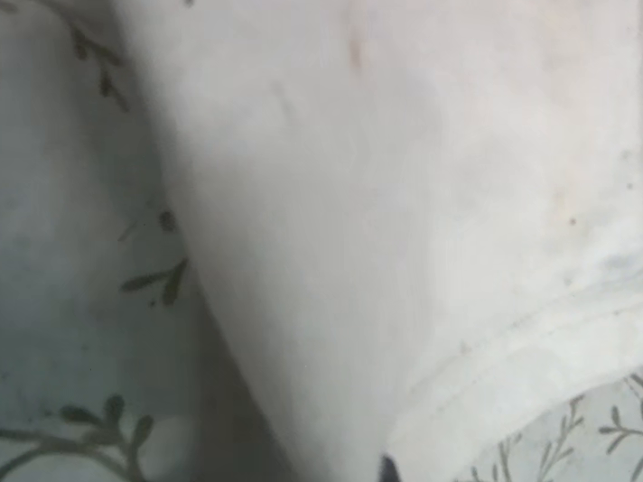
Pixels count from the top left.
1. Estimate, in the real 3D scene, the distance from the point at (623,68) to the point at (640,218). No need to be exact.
It's about 0.03 m.
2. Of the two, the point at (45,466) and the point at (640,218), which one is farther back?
The point at (640,218) is the more distant one.
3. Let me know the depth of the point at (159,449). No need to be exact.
It's 0.10 m away.
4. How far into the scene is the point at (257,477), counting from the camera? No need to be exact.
The point at (257,477) sits about 0.11 m away.
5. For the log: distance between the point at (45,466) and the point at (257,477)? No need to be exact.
My estimate is 0.04 m.
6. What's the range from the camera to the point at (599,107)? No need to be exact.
It's about 0.11 m away.
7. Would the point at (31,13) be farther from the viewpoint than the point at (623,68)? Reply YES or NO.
NO.
